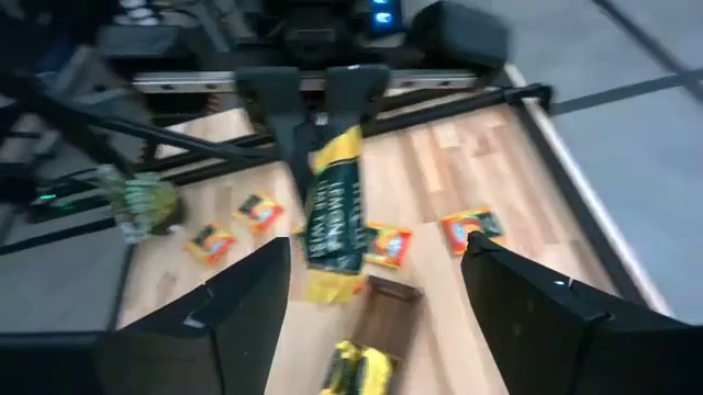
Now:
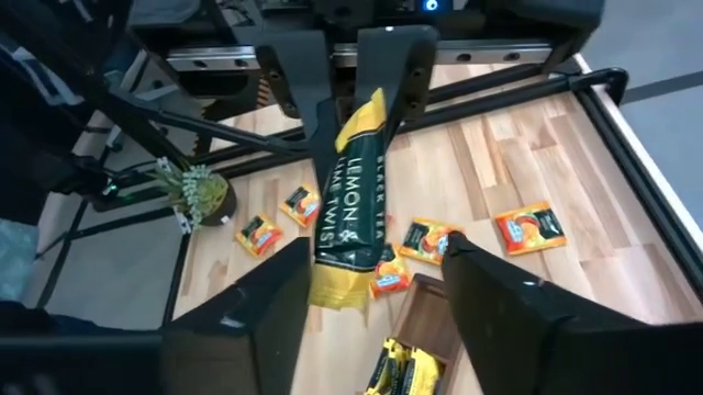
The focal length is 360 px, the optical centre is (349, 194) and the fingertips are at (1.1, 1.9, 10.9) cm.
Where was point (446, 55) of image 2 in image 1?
[394, 81]
